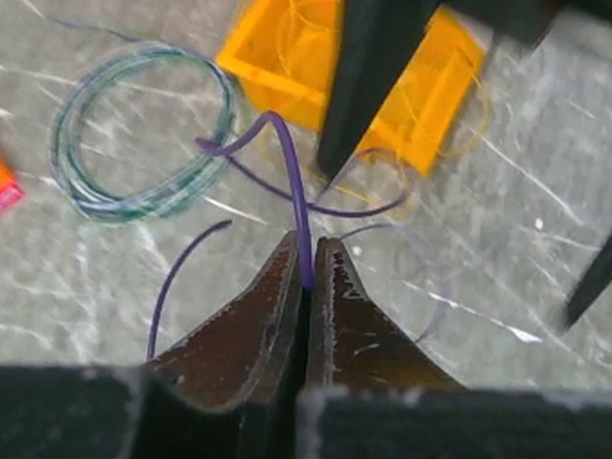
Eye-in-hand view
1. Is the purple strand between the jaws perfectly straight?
No, it's bent.
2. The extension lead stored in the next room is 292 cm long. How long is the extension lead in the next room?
292 cm
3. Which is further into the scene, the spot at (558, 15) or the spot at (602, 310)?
The spot at (602, 310)
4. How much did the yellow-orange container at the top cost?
I can't tell its price from the photo.
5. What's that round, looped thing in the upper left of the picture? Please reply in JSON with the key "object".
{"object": "a coil of thin green and bluish wire or cord"}
